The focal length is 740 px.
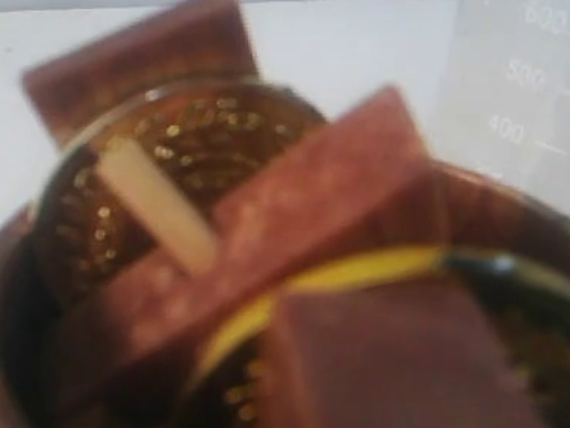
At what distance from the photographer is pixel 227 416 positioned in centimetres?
7.4

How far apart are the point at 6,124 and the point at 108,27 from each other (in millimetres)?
124

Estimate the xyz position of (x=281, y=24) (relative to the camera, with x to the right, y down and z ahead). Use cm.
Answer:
(-0.2, -10.5, 41.3)

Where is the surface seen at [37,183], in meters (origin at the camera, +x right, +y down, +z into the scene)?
(-0.075, -0.009, 0.226)

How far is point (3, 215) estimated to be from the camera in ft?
0.68

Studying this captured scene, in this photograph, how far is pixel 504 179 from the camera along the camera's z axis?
188mm

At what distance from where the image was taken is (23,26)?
348 mm

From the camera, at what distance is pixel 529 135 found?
0.18 m

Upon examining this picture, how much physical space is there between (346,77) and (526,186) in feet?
0.59

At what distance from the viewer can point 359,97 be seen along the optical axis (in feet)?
1.09

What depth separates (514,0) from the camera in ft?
0.57

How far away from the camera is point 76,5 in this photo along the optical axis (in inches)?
14.92

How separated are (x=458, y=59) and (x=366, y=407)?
0.501ft

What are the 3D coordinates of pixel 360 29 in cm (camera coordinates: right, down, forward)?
(4.3, -10.6, 42.7)

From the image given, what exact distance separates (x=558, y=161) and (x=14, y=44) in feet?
0.81

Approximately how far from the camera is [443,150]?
203 mm
